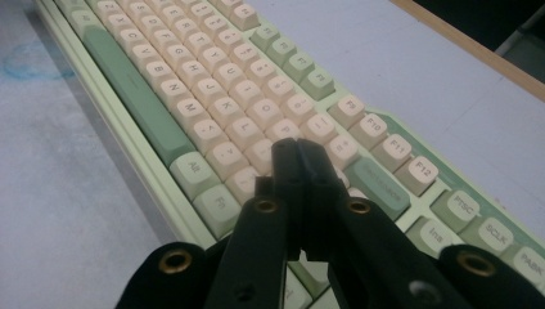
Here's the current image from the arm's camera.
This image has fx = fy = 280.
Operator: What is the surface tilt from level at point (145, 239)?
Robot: 0 deg
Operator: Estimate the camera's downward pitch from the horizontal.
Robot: 53 deg
